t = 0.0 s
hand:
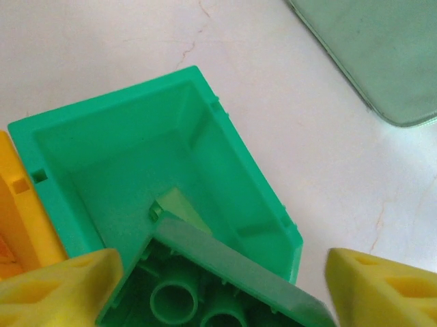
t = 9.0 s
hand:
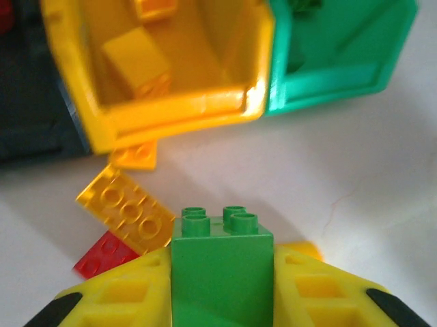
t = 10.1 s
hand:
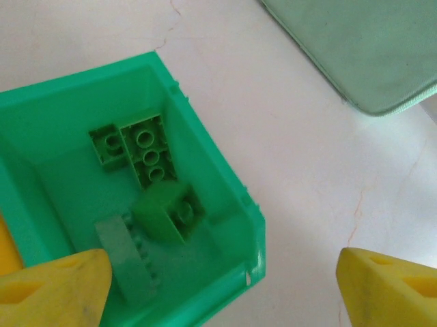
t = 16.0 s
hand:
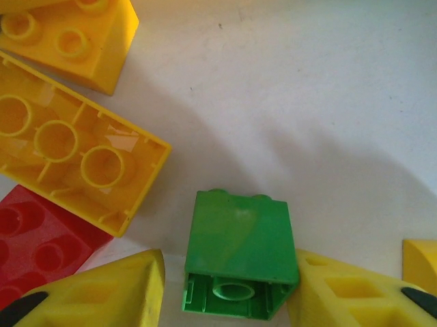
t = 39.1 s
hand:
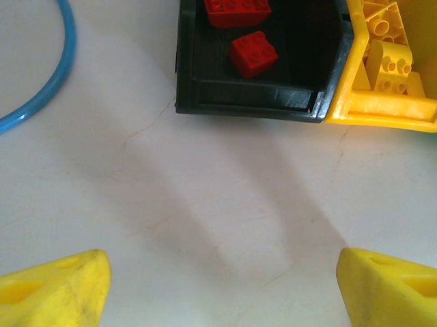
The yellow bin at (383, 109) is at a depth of 22.3 cm.
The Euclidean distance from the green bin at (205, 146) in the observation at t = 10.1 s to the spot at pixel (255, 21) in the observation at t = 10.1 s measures 24.6 cm.
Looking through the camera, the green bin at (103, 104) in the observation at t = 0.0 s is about 16.3 cm away.
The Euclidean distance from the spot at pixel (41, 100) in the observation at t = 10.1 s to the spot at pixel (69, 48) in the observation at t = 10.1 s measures 13.0 cm.
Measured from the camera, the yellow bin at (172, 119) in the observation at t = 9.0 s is 17.8 cm away.
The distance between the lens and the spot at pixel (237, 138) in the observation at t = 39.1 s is 23.0 cm.
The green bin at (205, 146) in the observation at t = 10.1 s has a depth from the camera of 17.5 cm.
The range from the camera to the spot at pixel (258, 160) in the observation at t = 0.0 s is 26.8 cm.
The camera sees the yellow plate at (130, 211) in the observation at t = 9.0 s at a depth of 17.5 cm.
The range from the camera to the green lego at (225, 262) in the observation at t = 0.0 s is 7.7 cm.
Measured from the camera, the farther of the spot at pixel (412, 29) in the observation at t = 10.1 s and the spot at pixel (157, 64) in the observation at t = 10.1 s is the spot at pixel (412, 29) in the observation at t = 10.1 s.
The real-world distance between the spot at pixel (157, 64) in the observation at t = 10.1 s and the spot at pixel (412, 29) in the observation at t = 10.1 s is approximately 23.7 cm.
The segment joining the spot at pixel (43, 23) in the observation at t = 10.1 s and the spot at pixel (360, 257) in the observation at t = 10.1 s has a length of 32.8 cm.
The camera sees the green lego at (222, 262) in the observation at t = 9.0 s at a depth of 7.7 cm.
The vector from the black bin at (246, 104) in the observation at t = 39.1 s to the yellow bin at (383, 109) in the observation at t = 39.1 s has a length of 11.8 cm.
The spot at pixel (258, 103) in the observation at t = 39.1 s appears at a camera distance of 20.5 cm.
